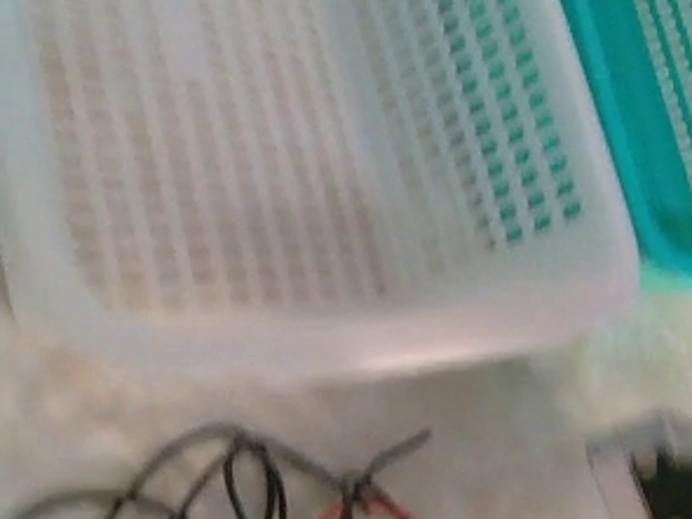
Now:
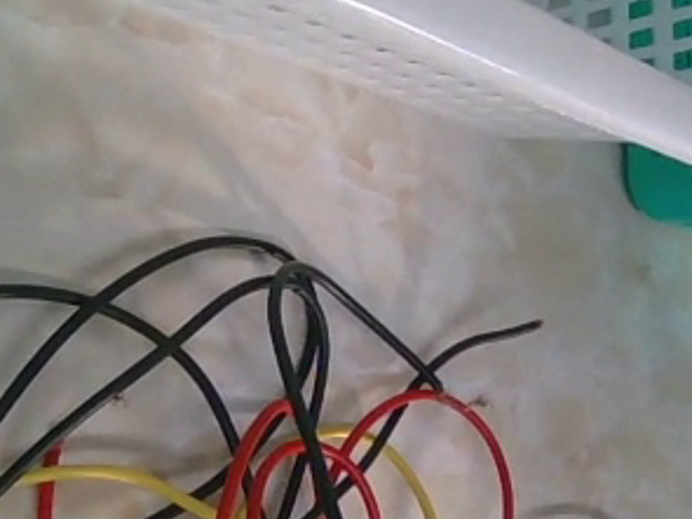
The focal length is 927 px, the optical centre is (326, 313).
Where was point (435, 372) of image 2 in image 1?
[370, 487]
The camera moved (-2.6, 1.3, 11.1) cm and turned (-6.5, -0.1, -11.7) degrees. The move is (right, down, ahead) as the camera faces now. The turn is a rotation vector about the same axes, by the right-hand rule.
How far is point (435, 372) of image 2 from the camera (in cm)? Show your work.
In image 1: (370, 487)
Lens distortion: small
Corrected for the turn = (370, 487) rotated by (6.5, 0.1, 11.7) degrees = (346, 386)
Disparity in x = 346 - 435 = -89 px
Pixels from centre = 346 - 326 = 20 px
Depth = (focal length × move right - pixels from centre × move ahead) / disparity = (927 × (-2.6) - 20 × 11.1) / (-89) = (-2410.2 - 222) / (-89) = -2632.2 / (-89) = 29.6 cm
